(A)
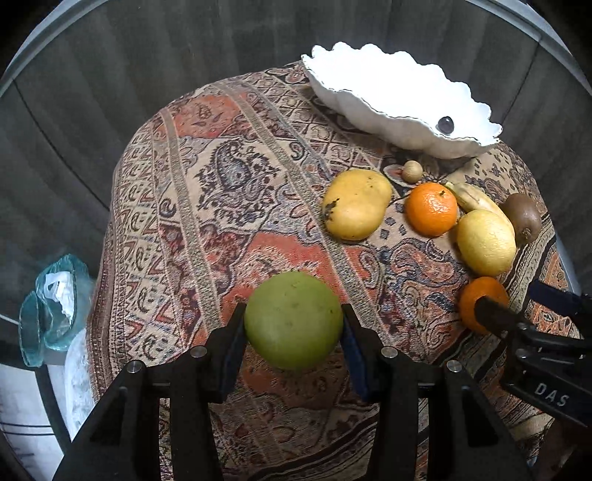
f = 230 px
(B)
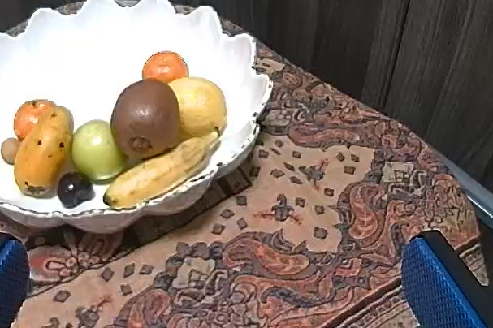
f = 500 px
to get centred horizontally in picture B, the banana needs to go right.
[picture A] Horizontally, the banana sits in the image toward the right.
